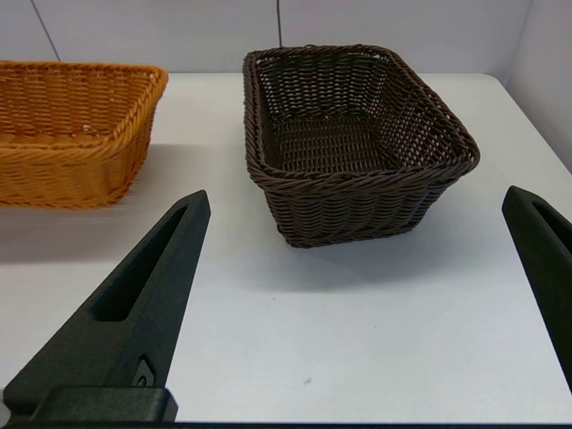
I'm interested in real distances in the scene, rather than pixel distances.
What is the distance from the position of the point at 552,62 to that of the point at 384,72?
25.0 cm

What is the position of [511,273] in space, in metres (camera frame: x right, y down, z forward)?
(0.197, 0.052, 0.318)

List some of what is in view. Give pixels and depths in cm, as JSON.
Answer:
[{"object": "dark basket", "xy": [348, 137], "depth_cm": 49.8}, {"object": "orange basket", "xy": [40, 137], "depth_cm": 51.3}]

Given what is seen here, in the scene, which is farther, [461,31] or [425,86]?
[461,31]

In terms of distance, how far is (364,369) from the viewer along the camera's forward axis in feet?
0.87

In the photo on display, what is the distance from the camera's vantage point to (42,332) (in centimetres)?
31.4

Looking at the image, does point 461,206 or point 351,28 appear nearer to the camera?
point 461,206

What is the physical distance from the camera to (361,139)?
0.49 meters

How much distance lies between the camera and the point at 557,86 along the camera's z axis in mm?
492

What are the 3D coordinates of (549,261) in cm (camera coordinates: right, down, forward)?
(6.6, 1.2, 9.0)

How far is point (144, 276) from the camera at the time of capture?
93 mm

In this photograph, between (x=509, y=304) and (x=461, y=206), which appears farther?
(x=461, y=206)

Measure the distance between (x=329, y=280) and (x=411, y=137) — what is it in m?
0.18

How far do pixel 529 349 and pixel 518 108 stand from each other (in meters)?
0.42

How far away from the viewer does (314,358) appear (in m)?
0.28

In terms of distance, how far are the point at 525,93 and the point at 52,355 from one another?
0.69 m

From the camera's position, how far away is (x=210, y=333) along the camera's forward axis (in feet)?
0.98

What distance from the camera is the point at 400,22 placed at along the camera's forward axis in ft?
1.98
